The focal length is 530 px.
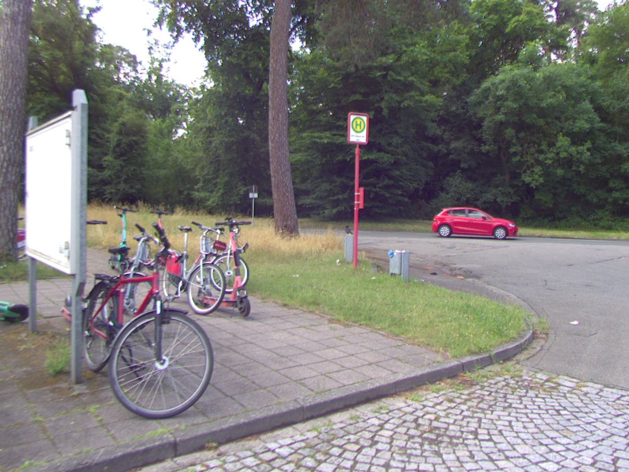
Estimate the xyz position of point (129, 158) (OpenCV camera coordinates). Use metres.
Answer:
(-14.51, -5.82, 41.39)

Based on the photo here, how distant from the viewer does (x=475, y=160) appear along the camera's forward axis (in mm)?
38498

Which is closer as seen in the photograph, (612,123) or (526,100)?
(526,100)

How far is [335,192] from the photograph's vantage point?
3408cm

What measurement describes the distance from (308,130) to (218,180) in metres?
8.13

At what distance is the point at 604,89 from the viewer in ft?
131

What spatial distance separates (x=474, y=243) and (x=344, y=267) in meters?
11.9

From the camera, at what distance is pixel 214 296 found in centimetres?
706

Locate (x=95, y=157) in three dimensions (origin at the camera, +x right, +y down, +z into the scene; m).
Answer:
(-17.46, -6.04, 42.10)

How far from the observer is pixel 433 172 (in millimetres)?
43063

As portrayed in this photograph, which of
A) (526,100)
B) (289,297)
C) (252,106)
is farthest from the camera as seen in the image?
(252,106)

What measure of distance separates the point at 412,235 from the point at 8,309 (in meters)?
21.5

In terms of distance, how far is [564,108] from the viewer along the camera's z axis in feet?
115

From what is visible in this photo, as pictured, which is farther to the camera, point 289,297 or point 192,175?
point 192,175

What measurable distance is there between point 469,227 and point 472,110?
1634 cm

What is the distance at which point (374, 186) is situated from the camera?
33.7 m

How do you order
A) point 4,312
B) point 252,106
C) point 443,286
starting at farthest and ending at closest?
point 252,106, point 443,286, point 4,312

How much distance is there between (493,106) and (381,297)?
30961 mm

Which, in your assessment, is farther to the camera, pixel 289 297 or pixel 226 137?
pixel 226 137

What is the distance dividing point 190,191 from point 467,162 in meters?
20.2

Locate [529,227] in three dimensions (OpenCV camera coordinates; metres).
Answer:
(14.97, -0.59, 36.37)

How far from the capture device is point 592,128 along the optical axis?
37.5m

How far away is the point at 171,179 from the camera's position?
4363cm
